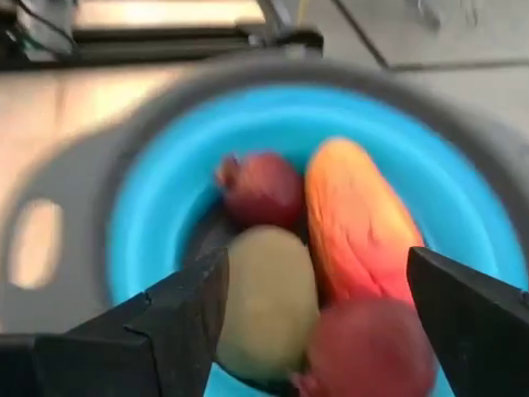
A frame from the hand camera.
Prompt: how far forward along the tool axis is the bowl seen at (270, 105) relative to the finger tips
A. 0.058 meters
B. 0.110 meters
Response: B

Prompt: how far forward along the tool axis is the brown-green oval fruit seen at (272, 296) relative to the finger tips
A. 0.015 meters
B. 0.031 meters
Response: B

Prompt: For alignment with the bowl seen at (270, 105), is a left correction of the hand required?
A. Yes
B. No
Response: A

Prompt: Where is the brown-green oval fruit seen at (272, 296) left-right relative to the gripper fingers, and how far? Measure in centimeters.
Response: Left: 1.5 centimeters.

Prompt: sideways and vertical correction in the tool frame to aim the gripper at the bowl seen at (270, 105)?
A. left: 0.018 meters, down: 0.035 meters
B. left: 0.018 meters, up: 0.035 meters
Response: B

